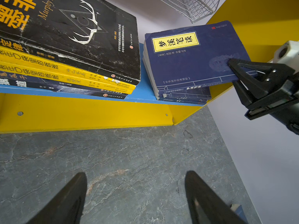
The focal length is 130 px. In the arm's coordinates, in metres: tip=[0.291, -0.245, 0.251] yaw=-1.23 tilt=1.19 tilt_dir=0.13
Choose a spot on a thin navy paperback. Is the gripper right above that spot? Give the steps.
Thin navy paperback: at (193, 55)
Going straight down, the gripper lands at: (75, 204)
Error right in the image ≈ 0.130 m
Error up in the image ≈ 0.219 m
Image right, in the arm's axes = (cos(yaw), sin(yaw)) = (cos(-1.23), sin(-1.23)) = (0.334, -0.942)
Image up, in the arm's axes = (-sin(yaw), cos(yaw)) = (0.942, 0.334)
Move = error right × image right + error up × image up = 0.130 × (0.334, -0.942) + 0.219 × (0.942, 0.334) = (0.250, -0.049) m
Target = tip + move = (0.291, -0.245) + (0.250, -0.049) = (0.541, -0.294) m
Length of the move = √(0.250² + (-0.049)²) = 0.255 m
Lined up (within 0.02 m)? 0.255 ≥ 0.02, so no
